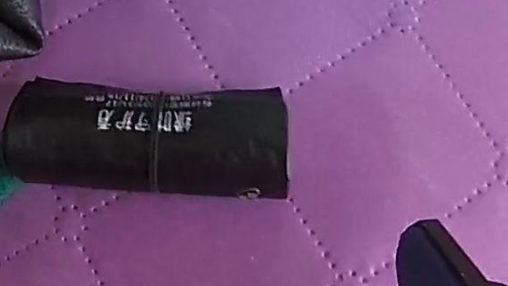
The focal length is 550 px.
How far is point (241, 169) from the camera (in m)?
0.135
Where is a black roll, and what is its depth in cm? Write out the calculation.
Pixel: (147, 136)
Edge pixels: (0, 131), (288, 144)
Apparent size = sqrt((288 - 0)^2 + (144 - 131)^2) = 288 px
True size: about 7.7 cm
Depth = focal length * true size / apparent size = 550 * 7.7 / 288 = 14.7 cm
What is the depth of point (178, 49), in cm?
17.1
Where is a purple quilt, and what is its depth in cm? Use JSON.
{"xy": [498, 74], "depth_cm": 15.2}
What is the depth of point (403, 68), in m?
0.158
